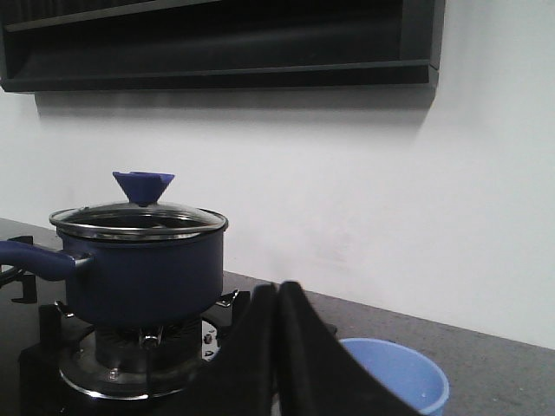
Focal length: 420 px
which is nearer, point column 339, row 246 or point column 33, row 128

Point column 339, row 246.

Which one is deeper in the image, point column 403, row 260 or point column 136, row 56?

Point column 136, row 56.

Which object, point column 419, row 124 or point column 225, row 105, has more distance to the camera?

Point column 225, row 105.

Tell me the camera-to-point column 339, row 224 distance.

About 625 mm.

